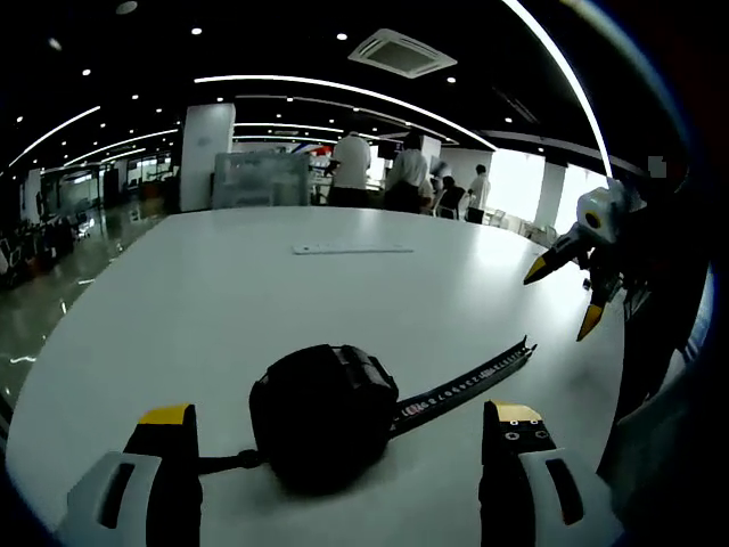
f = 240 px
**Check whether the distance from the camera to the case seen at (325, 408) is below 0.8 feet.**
Yes

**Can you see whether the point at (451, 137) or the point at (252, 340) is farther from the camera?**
That would be the point at (451, 137).

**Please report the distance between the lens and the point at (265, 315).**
Maybe 0.9 feet.

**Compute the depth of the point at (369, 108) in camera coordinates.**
It's about 14.1 feet away.

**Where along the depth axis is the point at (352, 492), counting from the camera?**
About 0.4 feet from the camera.

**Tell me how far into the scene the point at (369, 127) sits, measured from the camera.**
The point at (369, 127) sits about 17.8 feet away.

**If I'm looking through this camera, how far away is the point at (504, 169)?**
I'd estimate 16.2 feet.

